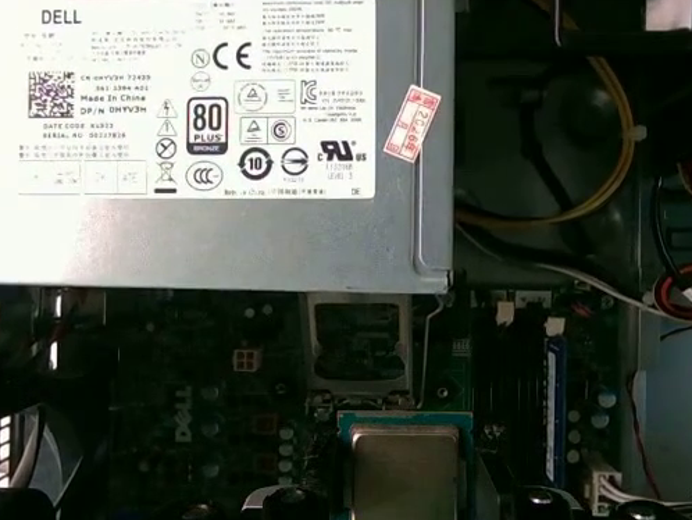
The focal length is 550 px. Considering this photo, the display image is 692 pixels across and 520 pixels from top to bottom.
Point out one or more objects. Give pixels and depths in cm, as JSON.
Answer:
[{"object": "open socket", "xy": [360, 342], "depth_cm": 25.7}, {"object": "power supply", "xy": [195, 107], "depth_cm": 11.6}]

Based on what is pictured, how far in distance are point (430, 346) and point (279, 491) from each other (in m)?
0.146

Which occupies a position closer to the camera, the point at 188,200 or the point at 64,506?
the point at 188,200

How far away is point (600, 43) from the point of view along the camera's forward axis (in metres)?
0.113

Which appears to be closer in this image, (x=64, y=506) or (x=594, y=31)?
(x=594, y=31)

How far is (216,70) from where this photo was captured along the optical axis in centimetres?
11.5

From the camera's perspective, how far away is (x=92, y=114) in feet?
0.387

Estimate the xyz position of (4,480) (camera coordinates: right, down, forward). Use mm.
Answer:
(-107, 69, 179)

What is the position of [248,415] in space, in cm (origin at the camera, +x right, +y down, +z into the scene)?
(-4.5, 7.2, 26.0)

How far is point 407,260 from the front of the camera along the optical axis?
11.3 centimetres

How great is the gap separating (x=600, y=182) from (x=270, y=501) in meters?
0.216

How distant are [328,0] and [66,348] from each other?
0.189m

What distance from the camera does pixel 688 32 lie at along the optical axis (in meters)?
0.109

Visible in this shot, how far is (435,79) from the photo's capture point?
0.112m

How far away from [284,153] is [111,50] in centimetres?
4.3

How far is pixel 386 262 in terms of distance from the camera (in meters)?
0.114

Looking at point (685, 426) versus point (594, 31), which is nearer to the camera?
point (594, 31)

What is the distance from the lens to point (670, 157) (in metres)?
0.229
